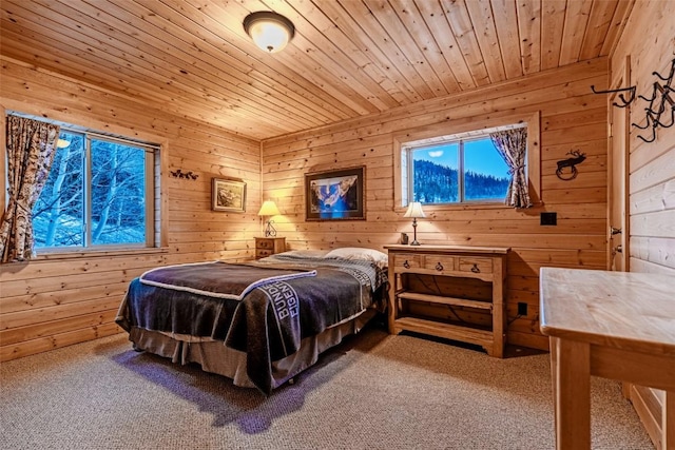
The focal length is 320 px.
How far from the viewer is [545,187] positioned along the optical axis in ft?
9.37

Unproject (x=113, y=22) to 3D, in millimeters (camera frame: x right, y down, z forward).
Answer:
(-1485, -1342, 2145)

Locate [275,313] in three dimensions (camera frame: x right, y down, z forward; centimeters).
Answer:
(-38, 55, 202)

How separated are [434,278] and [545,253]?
1031 millimetres

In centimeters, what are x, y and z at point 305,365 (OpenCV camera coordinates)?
(-23, 100, 231)

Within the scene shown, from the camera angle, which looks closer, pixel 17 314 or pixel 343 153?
pixel 17 314

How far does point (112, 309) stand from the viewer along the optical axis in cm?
324

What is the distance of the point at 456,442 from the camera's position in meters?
1.62

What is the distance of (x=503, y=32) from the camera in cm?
227

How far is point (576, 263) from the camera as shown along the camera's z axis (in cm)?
272

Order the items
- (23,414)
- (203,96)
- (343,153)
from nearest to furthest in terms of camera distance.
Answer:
1. (23,414)
2. (203,96)
3. (343,153)

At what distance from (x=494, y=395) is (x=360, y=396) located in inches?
33.6

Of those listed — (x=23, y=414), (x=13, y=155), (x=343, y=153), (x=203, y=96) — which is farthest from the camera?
(x=343, y=153)

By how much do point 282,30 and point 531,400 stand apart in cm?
283

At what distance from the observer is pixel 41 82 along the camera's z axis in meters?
2.77

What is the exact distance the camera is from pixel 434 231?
11.2 ft

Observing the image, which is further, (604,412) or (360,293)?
(360,293)

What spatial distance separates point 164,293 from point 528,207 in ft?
10.3

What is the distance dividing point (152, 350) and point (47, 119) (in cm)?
219

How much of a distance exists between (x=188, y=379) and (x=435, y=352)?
6.40 feet

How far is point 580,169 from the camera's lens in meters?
2.72

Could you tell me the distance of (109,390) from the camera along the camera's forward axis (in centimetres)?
213
